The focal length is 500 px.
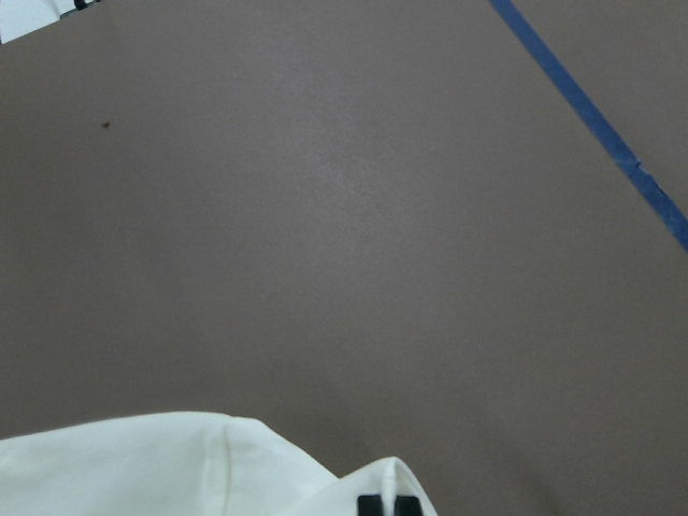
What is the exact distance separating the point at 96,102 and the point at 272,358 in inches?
6.58

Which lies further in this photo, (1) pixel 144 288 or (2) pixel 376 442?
(1) pixel 144 288

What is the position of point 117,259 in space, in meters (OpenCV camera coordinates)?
(-0.106, 0.001, 0.233)

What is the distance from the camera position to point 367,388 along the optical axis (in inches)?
8.20

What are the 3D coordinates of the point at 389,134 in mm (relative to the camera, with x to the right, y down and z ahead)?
(22, -61, 248)

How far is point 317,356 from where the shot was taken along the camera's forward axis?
214mm

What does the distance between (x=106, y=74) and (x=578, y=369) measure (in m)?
0.275

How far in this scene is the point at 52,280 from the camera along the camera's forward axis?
23.1 cm

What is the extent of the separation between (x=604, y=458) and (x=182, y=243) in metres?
0.202

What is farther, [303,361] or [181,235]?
[181,235]

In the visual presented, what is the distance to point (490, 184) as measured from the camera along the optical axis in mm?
237

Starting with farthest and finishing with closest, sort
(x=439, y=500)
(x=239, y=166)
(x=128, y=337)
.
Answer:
1. (x=239, y=166)
2. (x=128, y=337)
3. (x=439, y=500)

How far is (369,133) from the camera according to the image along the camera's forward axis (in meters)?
0.249

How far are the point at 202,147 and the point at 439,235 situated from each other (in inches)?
4.93

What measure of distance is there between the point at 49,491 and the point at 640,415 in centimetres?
24.1

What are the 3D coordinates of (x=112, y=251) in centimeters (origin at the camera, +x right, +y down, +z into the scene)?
(-11.0, -0.3, 23.4)

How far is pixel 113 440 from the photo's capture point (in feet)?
0.675

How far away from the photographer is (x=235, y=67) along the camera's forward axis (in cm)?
26.6

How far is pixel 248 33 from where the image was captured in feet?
0.895

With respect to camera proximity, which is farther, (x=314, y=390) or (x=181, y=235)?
(x=181, y=235)

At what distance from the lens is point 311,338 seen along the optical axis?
0.216 metres

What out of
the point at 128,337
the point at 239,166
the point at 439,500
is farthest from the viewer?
the point at 239,166

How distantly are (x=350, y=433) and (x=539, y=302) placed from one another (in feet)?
0.324
